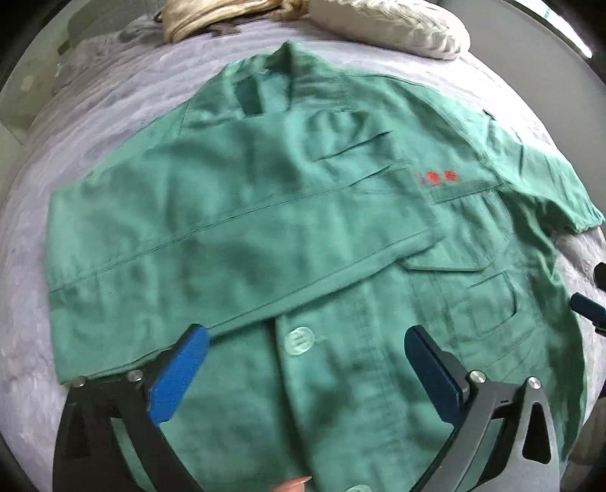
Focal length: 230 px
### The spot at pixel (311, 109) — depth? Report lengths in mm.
187 millimeters.

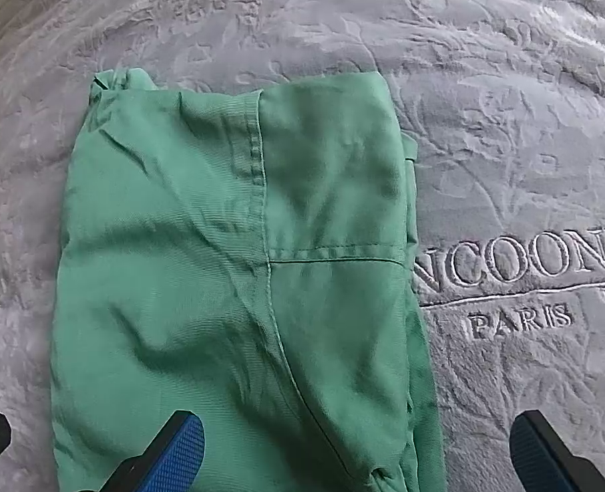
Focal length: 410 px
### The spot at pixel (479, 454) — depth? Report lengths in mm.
167 millimeters.

